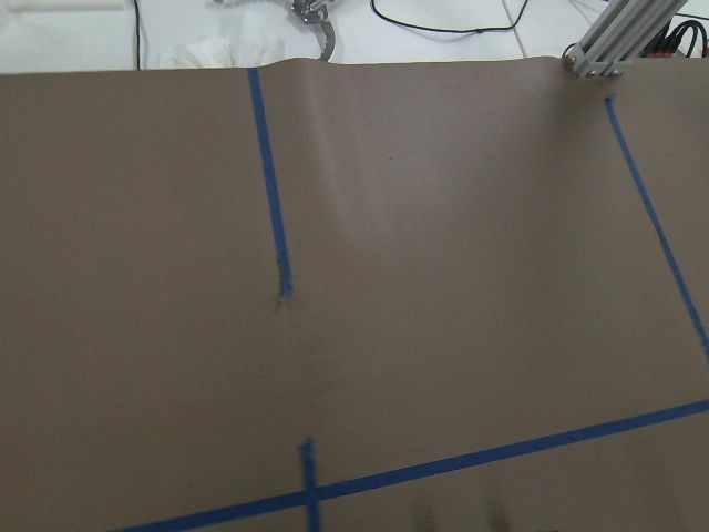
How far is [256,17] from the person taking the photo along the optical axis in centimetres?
66.0

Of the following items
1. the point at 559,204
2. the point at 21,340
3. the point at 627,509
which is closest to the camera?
the point at 21,340

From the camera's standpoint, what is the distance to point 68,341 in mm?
387

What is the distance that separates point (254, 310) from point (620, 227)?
0.383 meters

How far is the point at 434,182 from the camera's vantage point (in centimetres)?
50.5

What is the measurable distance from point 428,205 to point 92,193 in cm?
29.6

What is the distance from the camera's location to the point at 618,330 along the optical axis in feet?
1.614

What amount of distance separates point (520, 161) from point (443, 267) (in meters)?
0.155

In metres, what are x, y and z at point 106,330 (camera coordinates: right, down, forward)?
(-0.190, 0.047, 0.395)

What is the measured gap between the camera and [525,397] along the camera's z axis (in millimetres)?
449

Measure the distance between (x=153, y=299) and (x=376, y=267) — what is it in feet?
0.617

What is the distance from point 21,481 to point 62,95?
0.317 meters

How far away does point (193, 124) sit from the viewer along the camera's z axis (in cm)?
47.1

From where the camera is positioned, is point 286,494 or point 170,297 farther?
point 170,297

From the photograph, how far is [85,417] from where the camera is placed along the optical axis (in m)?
0.372

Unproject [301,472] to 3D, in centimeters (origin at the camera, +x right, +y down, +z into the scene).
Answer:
(-4.0, 15.4, 39.0)

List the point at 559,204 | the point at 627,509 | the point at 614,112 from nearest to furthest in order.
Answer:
the point at 627,509
the point at 559,204
the point at 614,112

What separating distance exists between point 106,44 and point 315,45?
248 mm

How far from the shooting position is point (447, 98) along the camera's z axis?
1.784 feet

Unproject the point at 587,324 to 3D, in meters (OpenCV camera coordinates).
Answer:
(0.220, 0.052, 0.487)

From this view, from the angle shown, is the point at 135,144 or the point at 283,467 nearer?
the point at 283,467

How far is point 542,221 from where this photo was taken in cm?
51.6

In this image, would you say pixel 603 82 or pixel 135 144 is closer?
pixel 135 144
